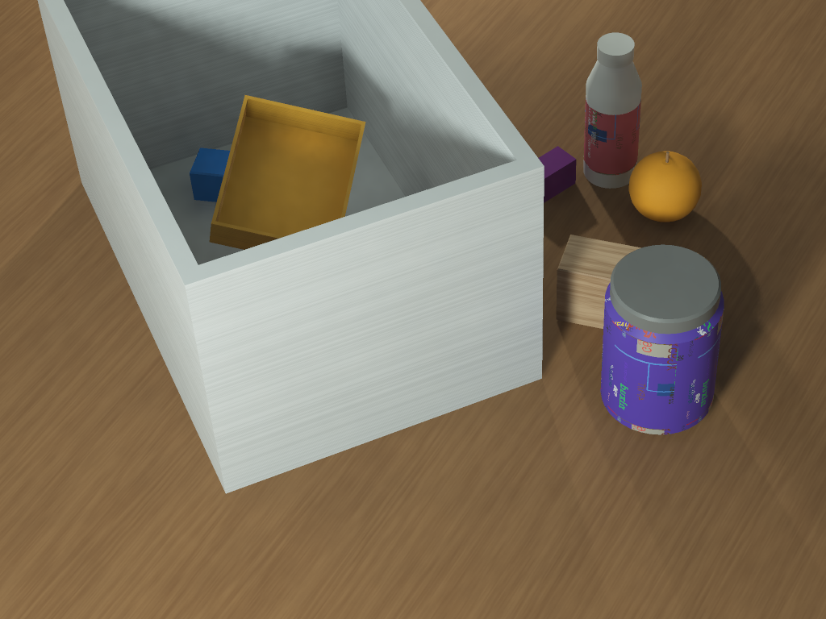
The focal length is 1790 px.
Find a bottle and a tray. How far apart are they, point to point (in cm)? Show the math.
Bottle: pixel (612, 114), depth ≈ 147.4 cm
Tray: pixel (284, 172), depth ≈ 141.4 cm
Gap in the image plane ≈ 27.1 cm
Depth gap = 147.4 - 141.4 = 6.0 cm
Total distance = √(gap in the image plane² + depth gap²) = √(27.1² + 6.0²) = 27.8 cm
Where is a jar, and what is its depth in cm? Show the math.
Location: (661, 339)
Edge pixels: (658, 434), (667, 245)
Size in the image = √((667 - 658)² + (434 - 245)²) = 189 px
Real size ≈ 14.3 cm
Distance from the camera = focal length · real size / size in the image = 1790 · 14.3 / 189 = 135.4 cm
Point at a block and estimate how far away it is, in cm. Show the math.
Location: (557, 172)
Edge pixels: (555, 148), (561, 192)
Size in the image = √((561 - 555)² + (192 - 148)²) = 44 px
Real size ≈ 3.8 cm
Distance from the camera = focal length · real size / size in the image = 1790 · 3.8 / 44 = 154.6 cm
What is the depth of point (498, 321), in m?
1.32
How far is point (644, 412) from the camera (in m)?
1.32
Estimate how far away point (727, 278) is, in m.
1.45
